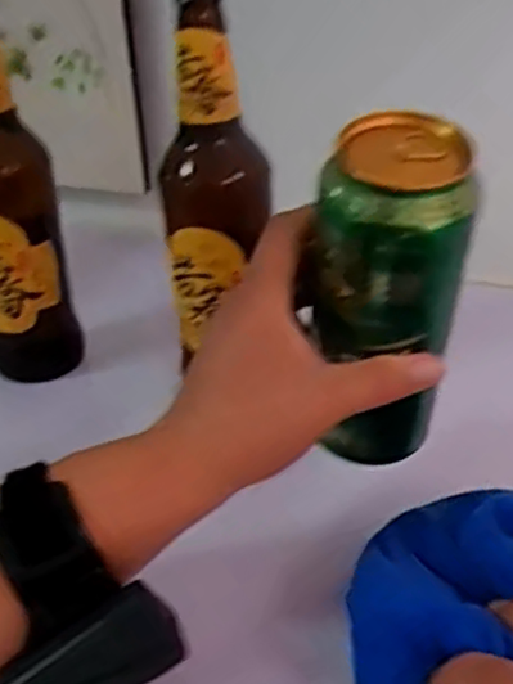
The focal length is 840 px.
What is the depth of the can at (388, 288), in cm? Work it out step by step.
Edges: (420, 112), (342, 459)
True span ≈ 16.0 cm
Apparent span = √((420 − 342)² + (459 − 112)²) = 356 px
Depth = focal length × true span / apparent span = 840 × 16.0 / 356 = 37.8 cm
